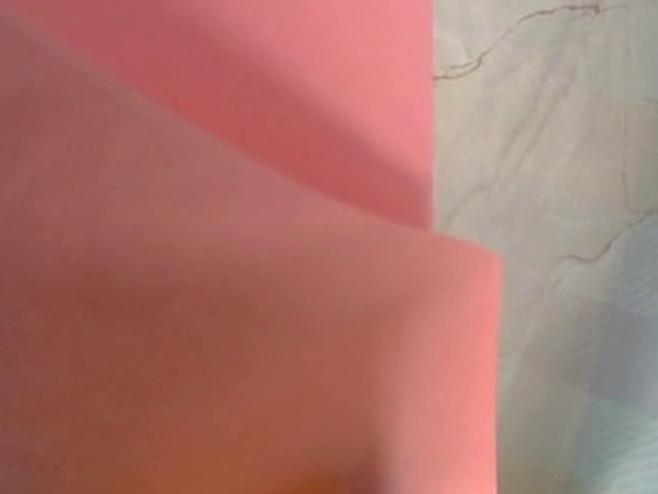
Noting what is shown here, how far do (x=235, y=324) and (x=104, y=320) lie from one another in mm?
15

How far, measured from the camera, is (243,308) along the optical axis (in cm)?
7.8

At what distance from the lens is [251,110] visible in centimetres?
7.3

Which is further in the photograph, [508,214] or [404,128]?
[508,214]

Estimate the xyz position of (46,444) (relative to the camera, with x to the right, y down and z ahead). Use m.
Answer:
(-0.023, 0.016, 0.065)

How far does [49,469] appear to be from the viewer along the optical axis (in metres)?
0.066

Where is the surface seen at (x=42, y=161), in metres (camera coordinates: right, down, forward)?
(-0.021, -0.006, 0.058)

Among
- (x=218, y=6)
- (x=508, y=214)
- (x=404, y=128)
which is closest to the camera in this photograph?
(x=218, y=6)

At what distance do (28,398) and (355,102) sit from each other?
1.71 inches

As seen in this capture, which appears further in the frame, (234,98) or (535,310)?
(535,310)

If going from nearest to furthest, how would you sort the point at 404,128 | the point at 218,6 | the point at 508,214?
the point at 218,6, the point at 404,128, the point at 508,214

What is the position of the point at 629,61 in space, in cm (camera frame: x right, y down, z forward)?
(5.6, -3.5, 14.0)

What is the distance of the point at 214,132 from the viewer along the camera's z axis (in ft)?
0.230

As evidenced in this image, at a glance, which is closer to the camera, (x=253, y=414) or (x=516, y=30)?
(x=253, y=414)

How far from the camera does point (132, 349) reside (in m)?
0.069

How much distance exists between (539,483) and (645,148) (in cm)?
7.6

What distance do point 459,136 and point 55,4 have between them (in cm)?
5.9

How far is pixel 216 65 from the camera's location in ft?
0.223

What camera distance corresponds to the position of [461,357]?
0.114 meters

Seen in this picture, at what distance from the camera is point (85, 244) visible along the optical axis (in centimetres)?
6.3

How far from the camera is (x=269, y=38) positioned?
7.2 centimetres

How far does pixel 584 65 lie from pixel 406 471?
0.072 meters
